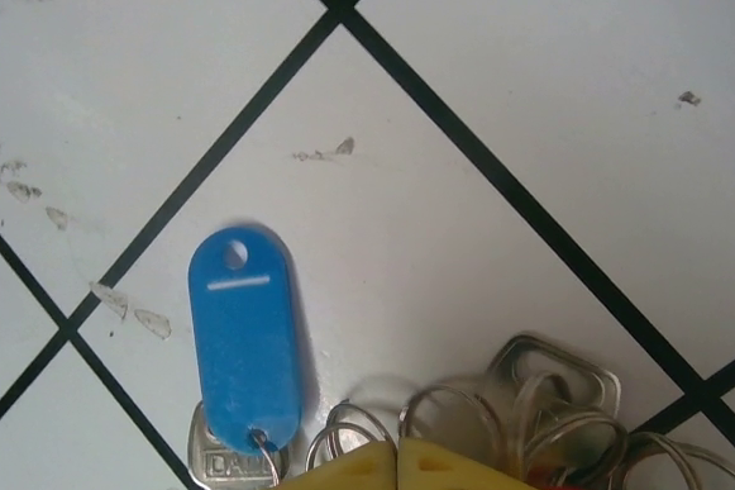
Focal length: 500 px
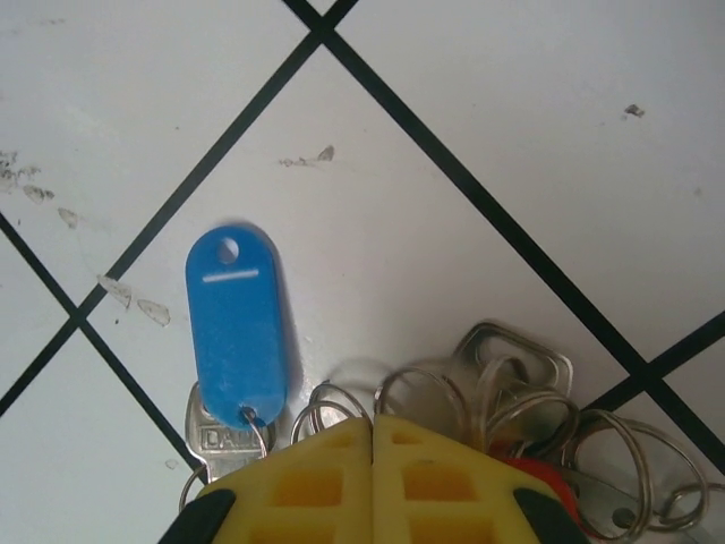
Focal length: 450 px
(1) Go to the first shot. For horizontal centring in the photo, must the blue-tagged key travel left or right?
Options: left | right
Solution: right
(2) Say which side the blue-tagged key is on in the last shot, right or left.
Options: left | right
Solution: left
